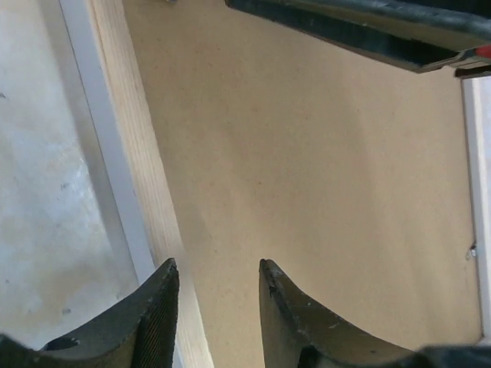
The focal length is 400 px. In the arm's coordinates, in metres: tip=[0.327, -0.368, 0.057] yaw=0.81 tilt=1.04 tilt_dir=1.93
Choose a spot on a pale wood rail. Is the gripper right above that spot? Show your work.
Pale wood rail: pixel (132, 137)
Going straight down, the gripper lands at: (169, 261)
Gap right in the picture ≈ -0.026 m
Gap up in the picture ≈ 0.051 m
Picture right, in the arm's axes = (cos(yaw), sin(yaw)) = (cos(0.81), sin(0.81)) = (0.689, 0.724)
Picture up, in the arm's axes = (-sin(yaw), cos(yaw)) = (-0.724, 0.689)
Move = gap right × picture right + gap up × picture up = -0.026 × (0.689, 0.724) + 0.051 × (-0.724, 0.689) = (-0.055, 0.016) m
Goal = tip + move = (0.327, -0.368) + (-0.055, 0.016) = (0.272, -0.352) m
Length of the move = √((-0.055)² + 0.016²) = 0.057 m
Lined up (within 0.02 m)? 0.057 ≥ 0.02, so no
